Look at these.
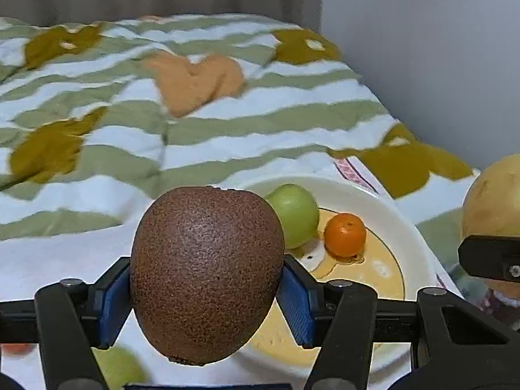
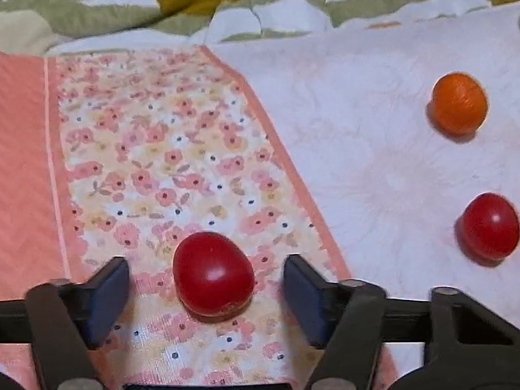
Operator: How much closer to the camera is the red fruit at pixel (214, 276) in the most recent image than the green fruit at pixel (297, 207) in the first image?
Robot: 0.186 metres
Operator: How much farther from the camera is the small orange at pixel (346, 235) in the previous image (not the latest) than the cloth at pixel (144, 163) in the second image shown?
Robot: 0.133 metres
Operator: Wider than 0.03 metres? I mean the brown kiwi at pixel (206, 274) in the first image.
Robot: Yes
